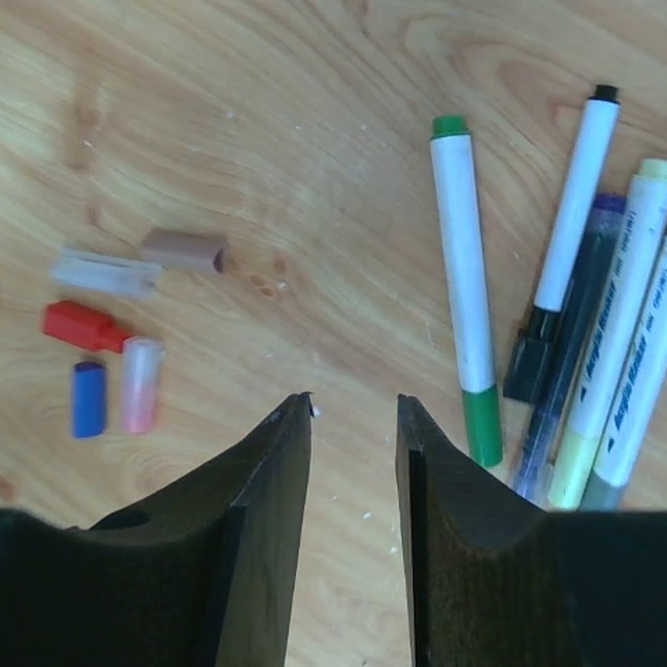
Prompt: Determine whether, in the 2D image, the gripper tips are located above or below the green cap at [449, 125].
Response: below

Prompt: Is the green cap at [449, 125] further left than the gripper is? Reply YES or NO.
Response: NO

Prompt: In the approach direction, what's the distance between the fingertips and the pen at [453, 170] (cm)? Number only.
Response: 8.3

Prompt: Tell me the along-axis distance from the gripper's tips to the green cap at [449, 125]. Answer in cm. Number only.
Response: 9.2

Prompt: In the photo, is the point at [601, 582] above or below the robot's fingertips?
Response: below

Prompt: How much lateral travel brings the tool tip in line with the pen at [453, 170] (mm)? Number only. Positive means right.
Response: 31

